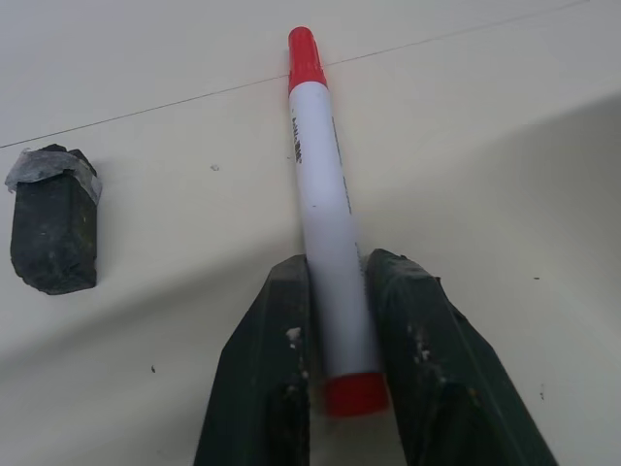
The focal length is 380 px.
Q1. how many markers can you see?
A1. one

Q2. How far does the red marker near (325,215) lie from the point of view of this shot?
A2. 104 millimeters

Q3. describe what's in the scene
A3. A white marker with a red cap and red end sits between two dark gripper fingers over a pale surface. To the left is a small dark block with a strip of greyish tape around its top. The surface has a thin line running across it and a few small dark specks.

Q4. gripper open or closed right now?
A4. mostly closed, fingers around an object

